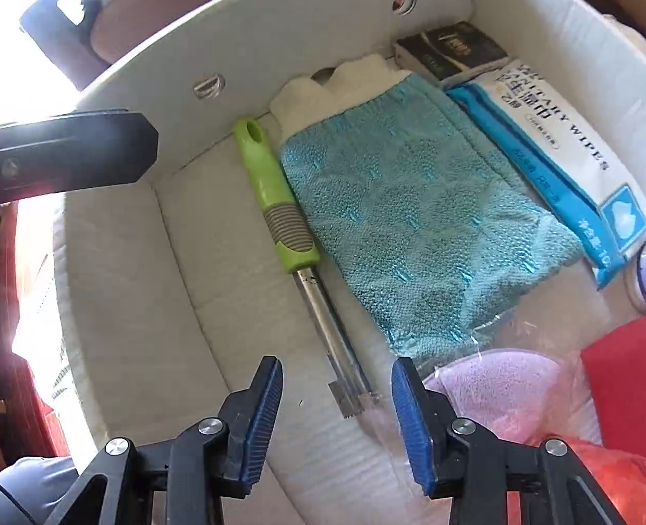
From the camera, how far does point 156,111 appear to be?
21.1cm

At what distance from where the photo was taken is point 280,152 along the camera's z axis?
25.4 cm

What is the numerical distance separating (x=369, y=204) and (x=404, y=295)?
6.8cm

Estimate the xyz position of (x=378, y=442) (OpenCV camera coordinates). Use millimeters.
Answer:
(38, 124, 195)

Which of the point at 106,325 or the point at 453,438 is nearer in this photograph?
the point at 453,438

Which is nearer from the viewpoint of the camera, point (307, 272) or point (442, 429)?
point (442, 429)

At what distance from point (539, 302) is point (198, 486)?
231mm

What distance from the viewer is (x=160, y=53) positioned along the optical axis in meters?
0.17

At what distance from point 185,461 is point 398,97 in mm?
272

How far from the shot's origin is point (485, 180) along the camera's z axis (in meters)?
0.20

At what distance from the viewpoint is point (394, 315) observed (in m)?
0.19

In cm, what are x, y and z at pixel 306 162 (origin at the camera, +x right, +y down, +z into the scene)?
(-1.3, -7.6, 23.9)

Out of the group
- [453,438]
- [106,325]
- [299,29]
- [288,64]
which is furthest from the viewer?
[288,64]

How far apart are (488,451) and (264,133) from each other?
27.5cm

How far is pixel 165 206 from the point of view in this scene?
0.28 m

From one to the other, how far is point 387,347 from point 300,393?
70 millimetres

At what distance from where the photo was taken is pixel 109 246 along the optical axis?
0.21 metres

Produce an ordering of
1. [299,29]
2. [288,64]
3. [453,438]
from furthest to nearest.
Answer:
[288,64] → [299,29] → [453,438]

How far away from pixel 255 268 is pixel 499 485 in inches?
8.62

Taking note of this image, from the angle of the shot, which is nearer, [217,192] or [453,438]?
[453,438]

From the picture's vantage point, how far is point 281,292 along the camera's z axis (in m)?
0.23

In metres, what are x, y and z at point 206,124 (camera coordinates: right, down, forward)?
(-0.103, -0.122, 0.252)

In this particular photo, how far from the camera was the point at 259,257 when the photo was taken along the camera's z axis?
0.24 meters
